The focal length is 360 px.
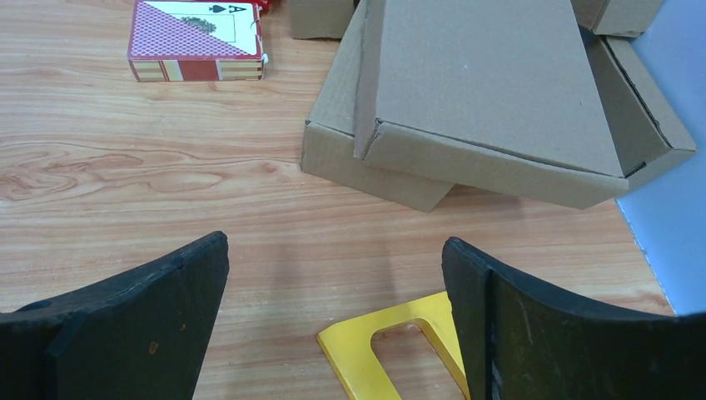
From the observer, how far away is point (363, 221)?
0.233m

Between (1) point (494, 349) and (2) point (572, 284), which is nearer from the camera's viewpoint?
(1) point (494, 349)

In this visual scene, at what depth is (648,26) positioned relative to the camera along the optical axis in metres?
0.310

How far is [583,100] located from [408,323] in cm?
16.0

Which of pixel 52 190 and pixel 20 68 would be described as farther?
pixel 20 68

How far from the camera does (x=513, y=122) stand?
0.180 metres

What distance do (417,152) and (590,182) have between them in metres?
0.090

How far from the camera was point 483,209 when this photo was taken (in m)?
0.253

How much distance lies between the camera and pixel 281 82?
279 mm

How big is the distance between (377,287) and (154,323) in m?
0.140

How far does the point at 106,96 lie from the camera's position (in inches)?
9.72

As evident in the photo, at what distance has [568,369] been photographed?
6.3 centimetres

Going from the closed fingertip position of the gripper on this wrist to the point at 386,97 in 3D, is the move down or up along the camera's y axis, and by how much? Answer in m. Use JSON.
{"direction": "up", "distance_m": 0.066}

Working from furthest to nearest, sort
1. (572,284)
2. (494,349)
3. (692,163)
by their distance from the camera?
(692,163) → (572,284) → (494,349)

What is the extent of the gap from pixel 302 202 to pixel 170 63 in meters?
0.137

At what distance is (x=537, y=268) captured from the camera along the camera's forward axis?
23.7 cm

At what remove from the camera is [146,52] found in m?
0.245

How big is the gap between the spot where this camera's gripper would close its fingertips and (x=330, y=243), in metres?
0.074

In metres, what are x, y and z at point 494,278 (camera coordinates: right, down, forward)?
(0.039, 0.022, 0.095)

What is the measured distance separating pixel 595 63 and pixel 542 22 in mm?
136

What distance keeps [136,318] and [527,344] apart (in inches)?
3.57

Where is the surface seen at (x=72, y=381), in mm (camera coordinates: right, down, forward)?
(-52, 35, 67)

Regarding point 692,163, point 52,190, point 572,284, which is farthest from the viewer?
point 692,163

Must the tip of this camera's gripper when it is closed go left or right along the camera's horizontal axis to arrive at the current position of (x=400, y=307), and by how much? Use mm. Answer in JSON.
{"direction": "right", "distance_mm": 33}

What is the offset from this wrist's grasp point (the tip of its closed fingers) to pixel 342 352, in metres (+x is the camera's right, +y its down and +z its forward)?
(0.002, 0.060, 0.029)

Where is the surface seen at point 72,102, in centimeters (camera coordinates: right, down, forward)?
(-18.8, -6.4, 24.0)

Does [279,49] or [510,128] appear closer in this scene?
[510,128]
